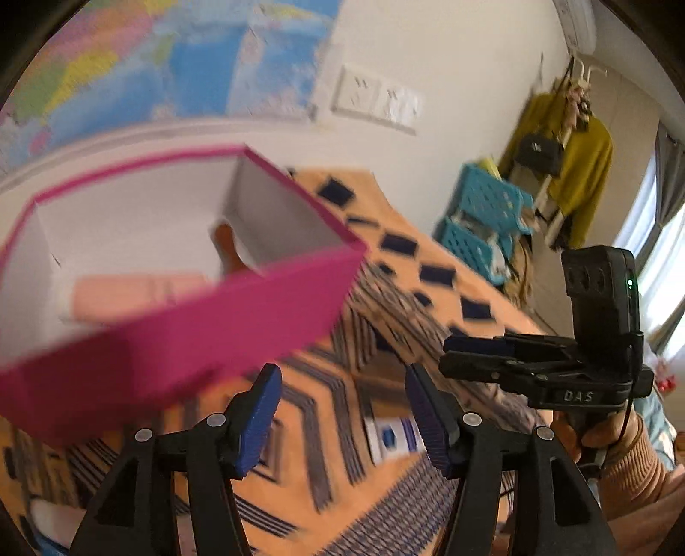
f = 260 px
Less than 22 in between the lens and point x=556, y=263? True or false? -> False.
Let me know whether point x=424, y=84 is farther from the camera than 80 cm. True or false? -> False.
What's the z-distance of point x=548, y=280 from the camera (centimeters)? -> Around 149.8 cm.
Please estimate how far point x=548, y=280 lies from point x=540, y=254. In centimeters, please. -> Around 20.7 cm.
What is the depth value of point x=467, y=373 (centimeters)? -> Around 15.6 cm.
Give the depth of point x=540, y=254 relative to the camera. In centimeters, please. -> Around 146.6 cm.
